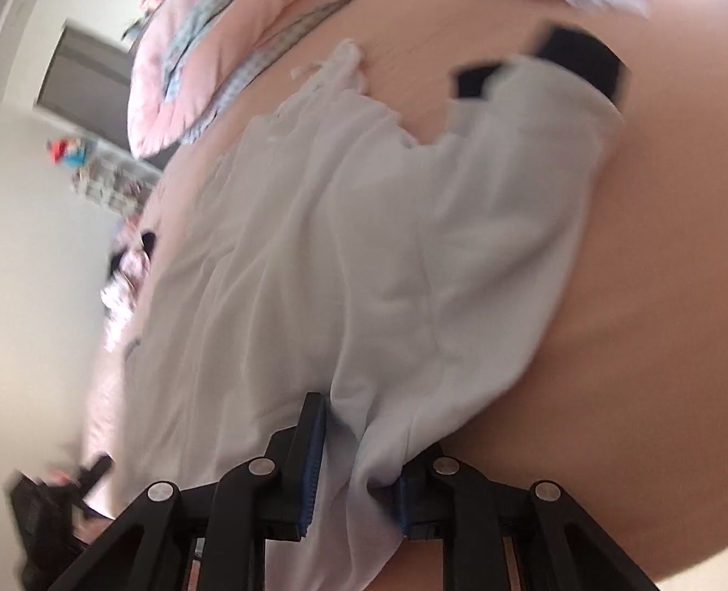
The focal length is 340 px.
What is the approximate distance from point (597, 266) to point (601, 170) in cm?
3.7

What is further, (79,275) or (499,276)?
(79,275)

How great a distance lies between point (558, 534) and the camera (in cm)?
4.5

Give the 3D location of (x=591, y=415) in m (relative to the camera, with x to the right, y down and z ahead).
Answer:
(0.059, 0.030, 0.068)

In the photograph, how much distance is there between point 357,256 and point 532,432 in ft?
0.29

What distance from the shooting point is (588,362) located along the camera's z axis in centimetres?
7.4

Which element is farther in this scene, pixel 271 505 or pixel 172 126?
pixel 172 126

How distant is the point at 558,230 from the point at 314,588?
146mm

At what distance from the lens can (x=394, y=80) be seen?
204 mm

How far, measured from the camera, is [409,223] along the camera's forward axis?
0.394 feet

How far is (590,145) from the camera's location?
0.09 metres

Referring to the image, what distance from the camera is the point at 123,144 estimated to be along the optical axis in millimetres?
2135

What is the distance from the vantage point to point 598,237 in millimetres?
83

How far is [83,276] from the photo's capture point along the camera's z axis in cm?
169.8

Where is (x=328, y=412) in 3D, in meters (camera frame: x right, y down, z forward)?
(-0.012, 0.040, 0.109)

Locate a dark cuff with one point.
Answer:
(580, 59)

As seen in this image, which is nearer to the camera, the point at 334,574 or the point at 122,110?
the point at 334,574
